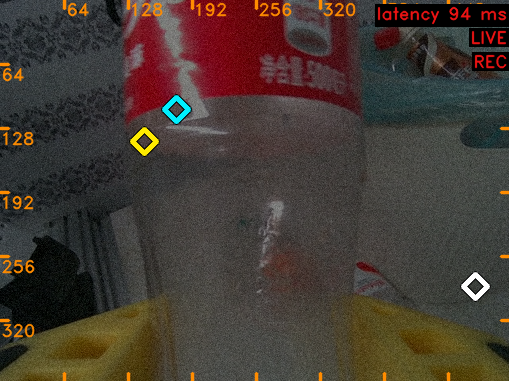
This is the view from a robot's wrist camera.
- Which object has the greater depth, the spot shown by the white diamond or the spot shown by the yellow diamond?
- The spot shown by the white diamond.
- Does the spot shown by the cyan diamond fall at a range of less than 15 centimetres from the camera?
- Yes.
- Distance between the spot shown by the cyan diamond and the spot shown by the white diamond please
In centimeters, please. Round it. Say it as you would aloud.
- Forty-four centimetres.
